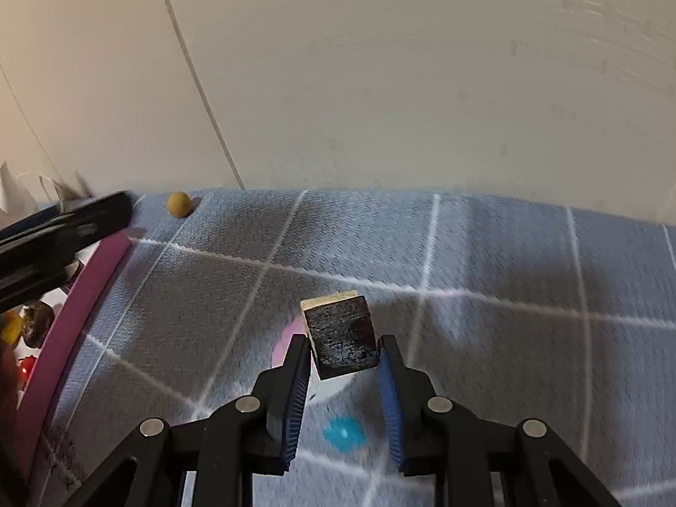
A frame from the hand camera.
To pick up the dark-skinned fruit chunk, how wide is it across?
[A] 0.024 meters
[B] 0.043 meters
A
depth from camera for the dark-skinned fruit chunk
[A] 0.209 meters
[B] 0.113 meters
B
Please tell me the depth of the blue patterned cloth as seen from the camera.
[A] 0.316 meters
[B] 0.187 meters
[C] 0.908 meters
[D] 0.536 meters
B
